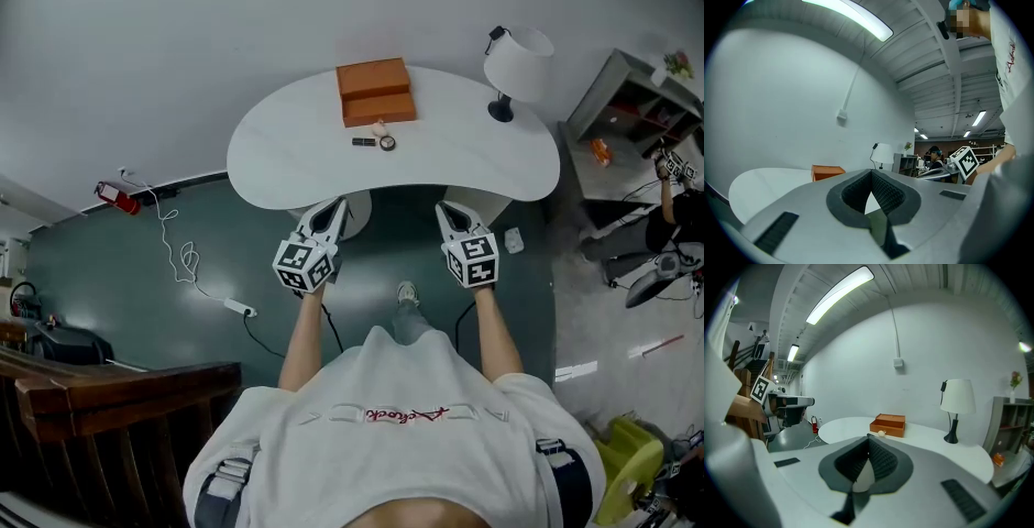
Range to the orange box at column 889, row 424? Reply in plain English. It's about 607 mm away.
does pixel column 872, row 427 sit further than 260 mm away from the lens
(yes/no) Yes
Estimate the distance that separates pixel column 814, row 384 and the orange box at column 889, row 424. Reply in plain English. Roughly 2087 mm.
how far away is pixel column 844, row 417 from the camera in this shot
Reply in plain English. About 1183 mm from the camera.
